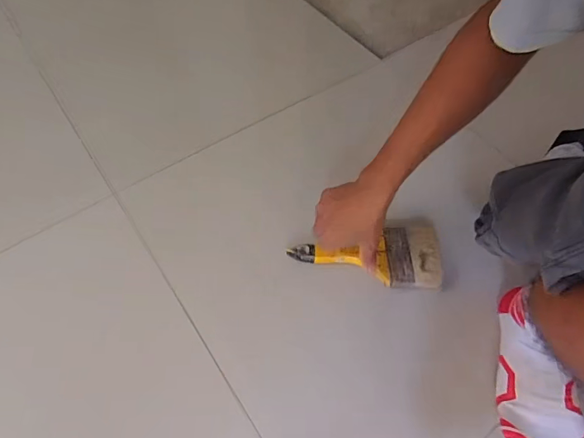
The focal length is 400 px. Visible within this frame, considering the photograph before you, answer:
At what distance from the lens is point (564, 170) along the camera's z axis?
0.39 meters

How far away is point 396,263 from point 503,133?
312 mm

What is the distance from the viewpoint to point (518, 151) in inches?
27.10

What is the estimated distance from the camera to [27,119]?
137.6 centimetres

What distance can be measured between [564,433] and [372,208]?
32.7cm

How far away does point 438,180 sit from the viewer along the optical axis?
2.335 ft

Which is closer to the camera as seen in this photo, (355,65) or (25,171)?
(355,65)

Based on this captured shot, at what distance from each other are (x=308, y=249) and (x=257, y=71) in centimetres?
71.3

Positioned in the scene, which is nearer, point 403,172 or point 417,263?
point 403,172

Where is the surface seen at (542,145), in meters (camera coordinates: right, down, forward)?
(0.420, -0.123, 0.678)

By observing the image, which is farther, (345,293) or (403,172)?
(345,293)

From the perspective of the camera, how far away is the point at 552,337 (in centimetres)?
27.7

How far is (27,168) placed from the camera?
57.13 inches

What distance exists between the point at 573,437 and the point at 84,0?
4.278ft

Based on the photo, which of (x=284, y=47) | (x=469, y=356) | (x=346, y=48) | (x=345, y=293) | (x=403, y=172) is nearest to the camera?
(x=403, y=172)

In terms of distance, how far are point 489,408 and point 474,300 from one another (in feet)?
0.53

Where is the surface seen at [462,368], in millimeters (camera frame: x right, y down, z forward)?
(267, 234, 634)

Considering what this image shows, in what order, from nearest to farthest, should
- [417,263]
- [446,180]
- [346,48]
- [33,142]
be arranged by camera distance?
[417,263], [446,180], [346,48], [33,142]

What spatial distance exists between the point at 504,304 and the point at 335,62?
0.57 m

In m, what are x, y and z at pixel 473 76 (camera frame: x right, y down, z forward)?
(0.194, -0.152, 0.431)

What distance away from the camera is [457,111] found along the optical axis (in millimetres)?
448

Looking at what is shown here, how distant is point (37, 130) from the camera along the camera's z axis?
141.0 cm

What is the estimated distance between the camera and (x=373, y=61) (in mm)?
854
